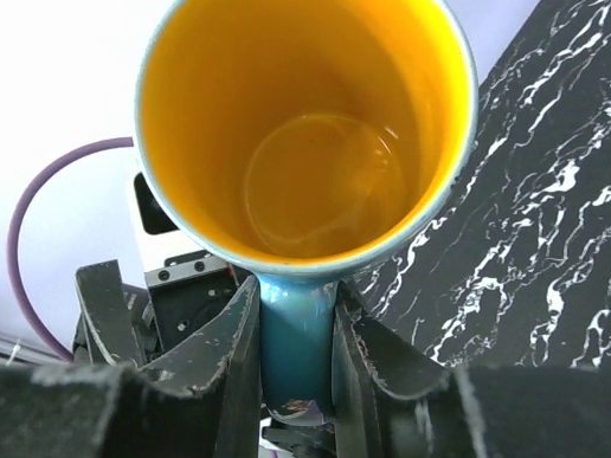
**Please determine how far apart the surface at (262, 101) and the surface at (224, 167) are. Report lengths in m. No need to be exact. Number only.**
0.02

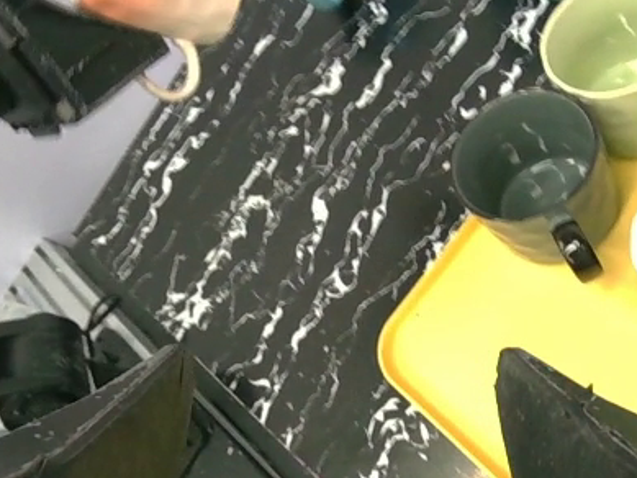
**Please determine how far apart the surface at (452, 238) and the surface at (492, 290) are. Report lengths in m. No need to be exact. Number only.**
0.06

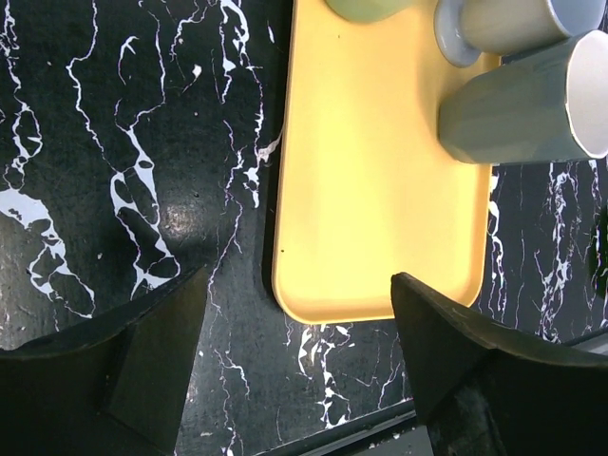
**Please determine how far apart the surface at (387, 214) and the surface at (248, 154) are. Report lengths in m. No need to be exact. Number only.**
0.13

